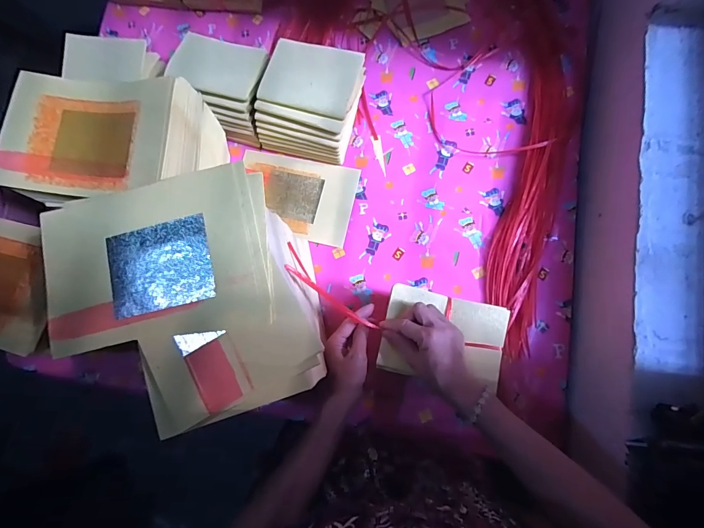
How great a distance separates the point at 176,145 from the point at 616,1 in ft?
2.588

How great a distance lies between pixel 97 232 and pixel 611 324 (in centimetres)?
67.2

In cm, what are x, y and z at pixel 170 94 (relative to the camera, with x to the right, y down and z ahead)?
(-22.7, -21.2, 44.5)

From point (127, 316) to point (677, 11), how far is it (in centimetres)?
85.4

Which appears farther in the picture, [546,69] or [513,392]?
[546,69]

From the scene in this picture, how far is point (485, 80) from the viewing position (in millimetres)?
679

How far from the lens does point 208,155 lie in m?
0.536

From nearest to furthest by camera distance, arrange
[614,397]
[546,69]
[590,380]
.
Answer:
[614,397], [590,380], [546,69]

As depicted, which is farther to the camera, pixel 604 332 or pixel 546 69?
pixel 546 69

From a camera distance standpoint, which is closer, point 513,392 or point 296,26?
point 513,392

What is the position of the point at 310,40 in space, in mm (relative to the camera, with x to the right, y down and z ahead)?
(-82, -442, 705)

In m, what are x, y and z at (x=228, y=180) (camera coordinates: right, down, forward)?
(-0.133, -0.089, 0.382)

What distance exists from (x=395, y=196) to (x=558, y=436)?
482mm

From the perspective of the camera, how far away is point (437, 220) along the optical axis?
64.3 cm

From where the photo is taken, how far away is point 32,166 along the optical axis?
457 millimetres

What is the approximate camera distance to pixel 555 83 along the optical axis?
64.6 centimetres

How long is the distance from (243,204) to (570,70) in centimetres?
65.9

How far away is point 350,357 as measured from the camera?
480 millimetres

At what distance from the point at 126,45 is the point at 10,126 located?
0.253m

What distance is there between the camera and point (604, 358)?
0.515 m

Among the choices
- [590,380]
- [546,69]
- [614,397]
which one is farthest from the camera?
[546,69]

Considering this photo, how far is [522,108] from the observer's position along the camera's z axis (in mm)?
661

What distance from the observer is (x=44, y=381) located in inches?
56.52
